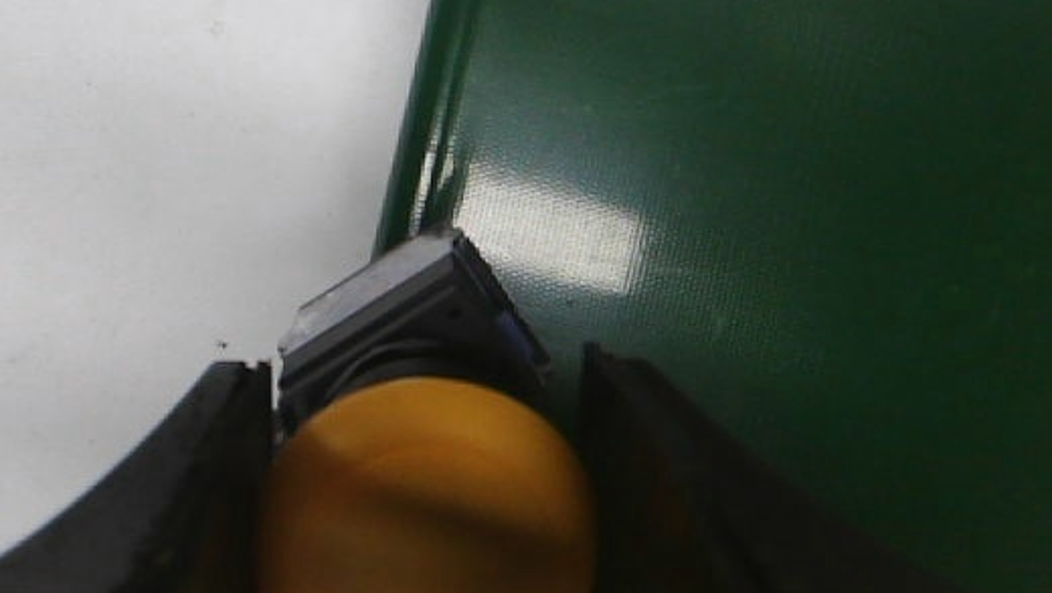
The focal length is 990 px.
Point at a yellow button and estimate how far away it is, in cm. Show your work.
Pixel: (427, 537)
Edges: (259, 543), (593, 543)
Span in the image = 593 − 259 = 334 px
True span ≈ 3.6 cm
Distance from the camera = focal length × true span / span in the image = 990 × 3.6 / 334 = 10.7 cm
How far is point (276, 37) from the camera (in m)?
0.26
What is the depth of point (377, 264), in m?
0.14
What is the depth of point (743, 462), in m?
0.10
